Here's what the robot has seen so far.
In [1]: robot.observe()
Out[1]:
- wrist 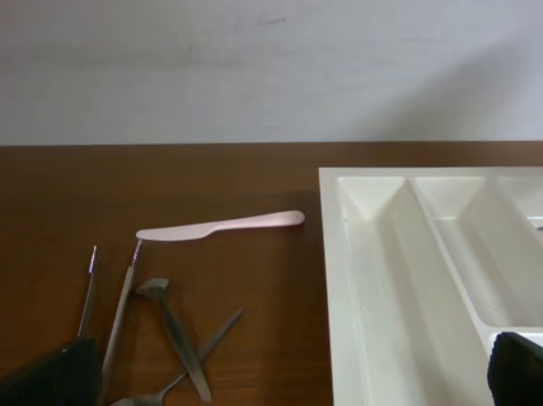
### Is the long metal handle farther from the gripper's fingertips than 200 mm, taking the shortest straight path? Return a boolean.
True

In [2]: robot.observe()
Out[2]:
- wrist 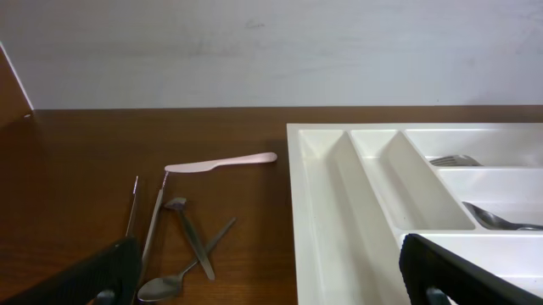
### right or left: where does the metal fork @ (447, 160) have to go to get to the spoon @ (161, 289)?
Left.

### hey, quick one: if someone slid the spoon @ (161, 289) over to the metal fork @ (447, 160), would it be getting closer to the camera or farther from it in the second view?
Farther.

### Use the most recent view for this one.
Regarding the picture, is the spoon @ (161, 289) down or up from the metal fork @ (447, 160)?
Down.

